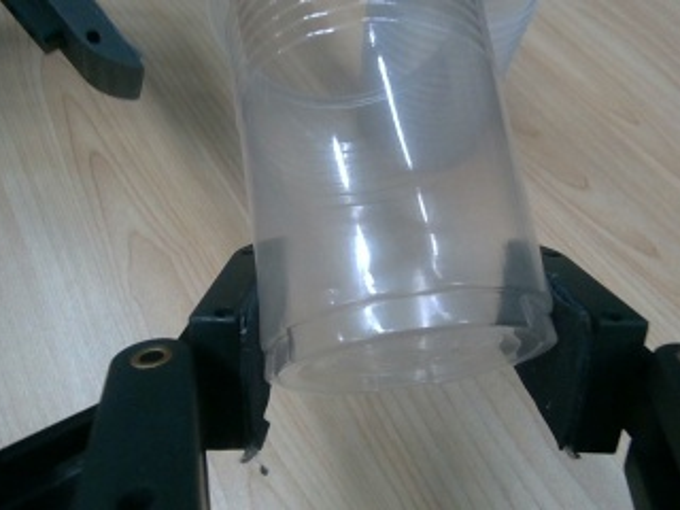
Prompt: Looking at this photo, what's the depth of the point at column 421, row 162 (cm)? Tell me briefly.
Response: Approximately 7.0 centimeters.

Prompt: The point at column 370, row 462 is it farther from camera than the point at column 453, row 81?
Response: Yes

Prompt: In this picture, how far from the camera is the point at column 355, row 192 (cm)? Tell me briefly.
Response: That's 7.0 centimeters.

